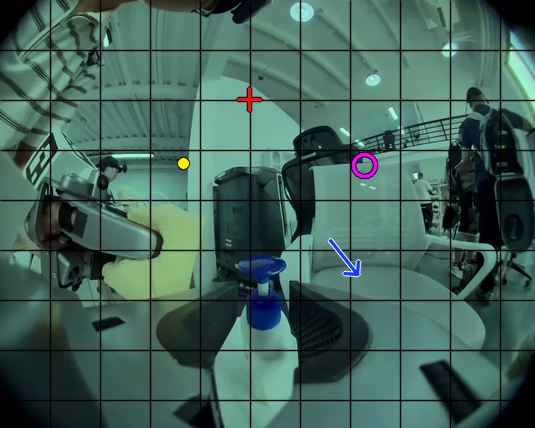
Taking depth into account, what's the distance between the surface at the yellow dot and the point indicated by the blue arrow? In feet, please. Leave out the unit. 15.5
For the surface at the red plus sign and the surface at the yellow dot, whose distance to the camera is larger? surface at the yellow dot
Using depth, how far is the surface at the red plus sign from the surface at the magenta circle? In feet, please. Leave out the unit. 9.3
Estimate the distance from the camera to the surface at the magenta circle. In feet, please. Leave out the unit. 1.7
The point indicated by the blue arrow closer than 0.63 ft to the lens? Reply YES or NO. NO.
